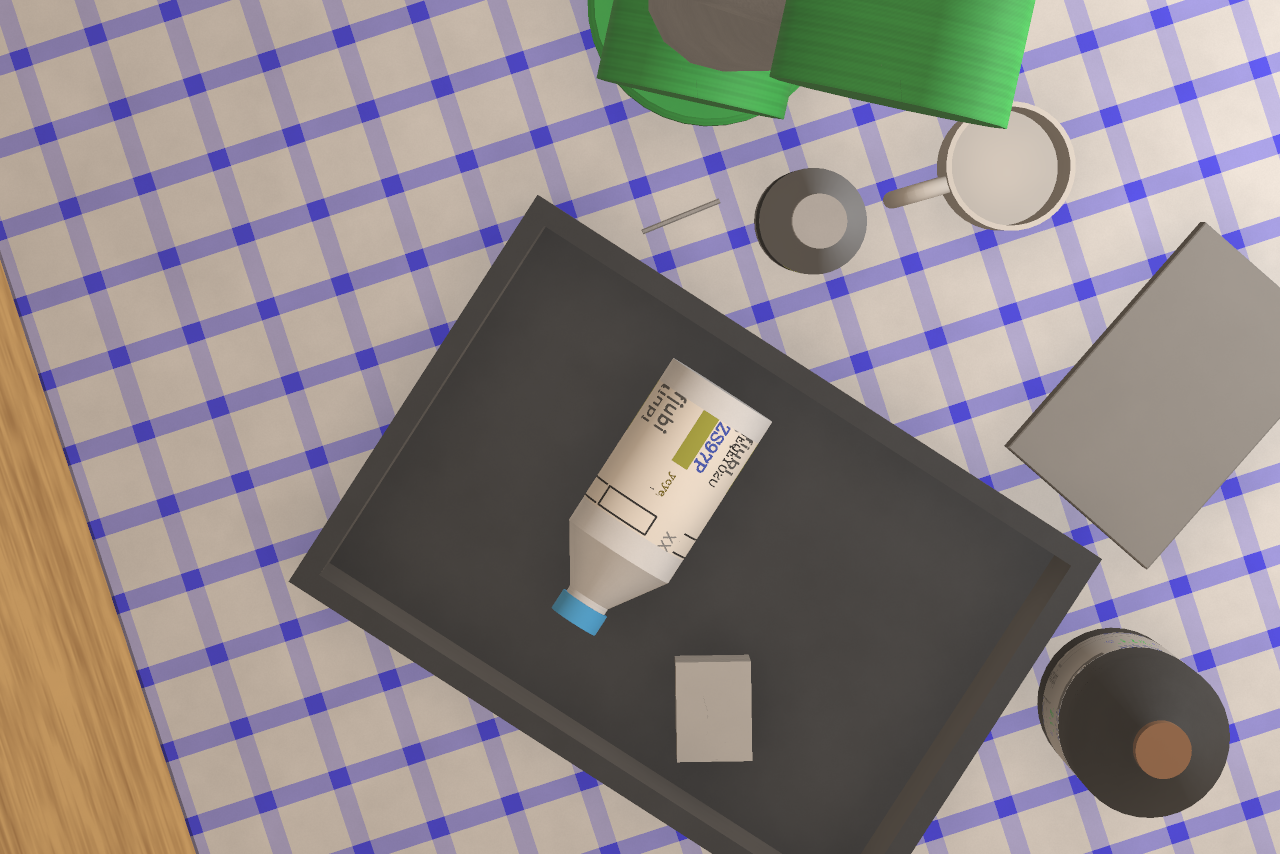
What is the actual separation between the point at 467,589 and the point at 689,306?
9.50 inches

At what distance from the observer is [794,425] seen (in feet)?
10.939

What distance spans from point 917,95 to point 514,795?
946mm

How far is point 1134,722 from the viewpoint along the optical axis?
3062 millimetres

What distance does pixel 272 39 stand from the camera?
131.01 inches

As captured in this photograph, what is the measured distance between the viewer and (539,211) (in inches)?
126.46

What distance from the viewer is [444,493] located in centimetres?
333.4

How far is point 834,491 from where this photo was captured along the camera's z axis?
10.944 feet

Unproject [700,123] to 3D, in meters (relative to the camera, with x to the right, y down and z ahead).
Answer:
(0.035, -0.176, 3.299)

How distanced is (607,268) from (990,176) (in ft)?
0.756

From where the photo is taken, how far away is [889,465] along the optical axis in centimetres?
333.5

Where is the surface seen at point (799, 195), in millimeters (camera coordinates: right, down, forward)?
(88, -128, 3158)

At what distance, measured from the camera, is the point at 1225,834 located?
10.981 feet

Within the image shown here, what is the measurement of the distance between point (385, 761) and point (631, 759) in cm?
14.6
